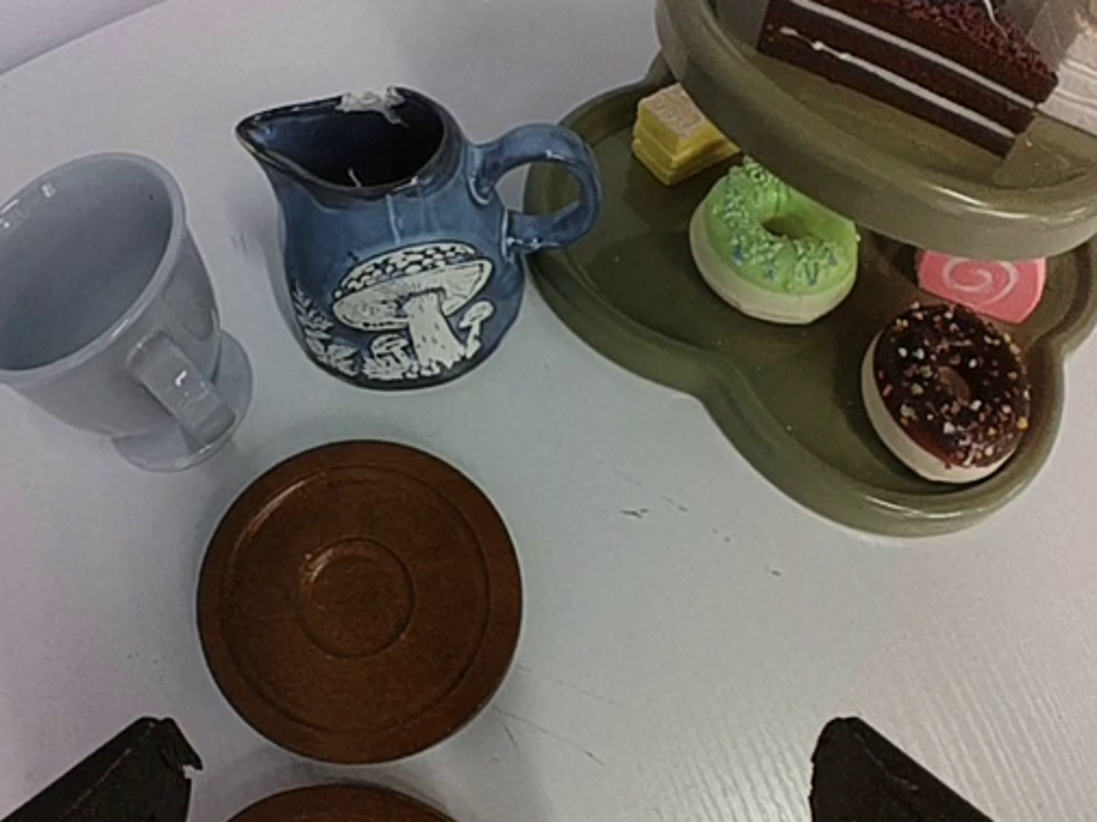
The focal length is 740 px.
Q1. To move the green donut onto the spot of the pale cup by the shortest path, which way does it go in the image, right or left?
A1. Left

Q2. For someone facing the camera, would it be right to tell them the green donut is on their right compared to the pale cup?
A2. No

